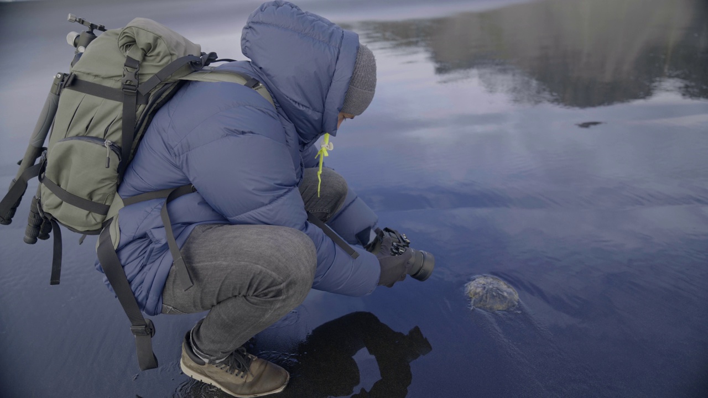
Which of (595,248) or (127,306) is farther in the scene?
(595,248)

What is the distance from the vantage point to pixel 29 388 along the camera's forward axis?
197 centimetres

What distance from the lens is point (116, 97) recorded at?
64.9 inches

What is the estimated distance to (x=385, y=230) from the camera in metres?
2.48

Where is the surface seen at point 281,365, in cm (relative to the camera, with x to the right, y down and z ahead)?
(-29, 67, 202)

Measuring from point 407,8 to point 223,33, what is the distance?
14.8 ft

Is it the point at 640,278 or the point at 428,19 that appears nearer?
the point at 640,278

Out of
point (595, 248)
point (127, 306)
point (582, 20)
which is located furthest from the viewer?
point (582, 20)

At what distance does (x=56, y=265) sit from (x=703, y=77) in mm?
5748

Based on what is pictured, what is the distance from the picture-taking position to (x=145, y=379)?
6.48 ft

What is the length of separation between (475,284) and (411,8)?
9.87 m

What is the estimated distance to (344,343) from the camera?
213 cm

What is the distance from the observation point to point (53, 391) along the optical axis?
1.95 meters

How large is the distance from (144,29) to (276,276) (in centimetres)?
92

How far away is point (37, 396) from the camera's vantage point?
76.2 inches

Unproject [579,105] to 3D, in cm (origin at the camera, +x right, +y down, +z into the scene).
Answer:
(204, -84, 459)

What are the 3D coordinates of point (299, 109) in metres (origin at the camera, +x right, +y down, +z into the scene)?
(-0.20, -0.33, 1.87)

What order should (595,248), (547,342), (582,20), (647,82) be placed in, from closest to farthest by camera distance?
(547,342), (595,248), (647,82), (582,20)

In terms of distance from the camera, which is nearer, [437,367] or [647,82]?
[437,367]

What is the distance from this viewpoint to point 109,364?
2066mm

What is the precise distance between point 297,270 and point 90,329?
47.1 inches

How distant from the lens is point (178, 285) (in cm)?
171

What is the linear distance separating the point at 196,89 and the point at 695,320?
218 centimetres
